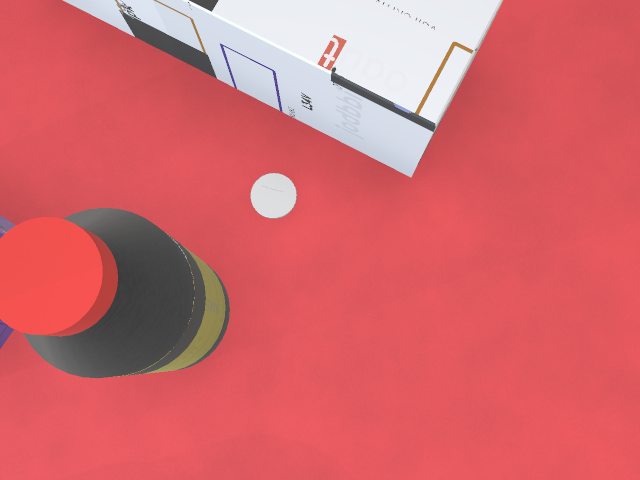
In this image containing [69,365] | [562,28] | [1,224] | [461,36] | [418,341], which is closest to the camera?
[69,365]

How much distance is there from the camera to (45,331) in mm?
171

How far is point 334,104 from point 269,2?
4.8 cm

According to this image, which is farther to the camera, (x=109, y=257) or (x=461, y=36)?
(x=461, y=36)

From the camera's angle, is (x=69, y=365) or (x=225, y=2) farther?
(x=225, y=2)

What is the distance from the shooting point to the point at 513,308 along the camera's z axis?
12.48 inches

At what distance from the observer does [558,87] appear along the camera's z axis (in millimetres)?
335

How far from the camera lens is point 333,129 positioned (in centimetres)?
31.6

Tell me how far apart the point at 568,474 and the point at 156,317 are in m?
0.20

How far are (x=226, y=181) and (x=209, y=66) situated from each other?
54 mm

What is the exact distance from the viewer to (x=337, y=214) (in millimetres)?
325

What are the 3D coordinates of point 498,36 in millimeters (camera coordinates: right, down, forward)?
(88, -100, 339)

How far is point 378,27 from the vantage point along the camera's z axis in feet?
0.85

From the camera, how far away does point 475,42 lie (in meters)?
0.26

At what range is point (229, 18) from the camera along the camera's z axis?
0.26 meters

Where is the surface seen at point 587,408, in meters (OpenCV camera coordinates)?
(0.120, 0.076, 0.309)

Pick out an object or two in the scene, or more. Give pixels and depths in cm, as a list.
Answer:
- coin (273, 195): 32.5 cm
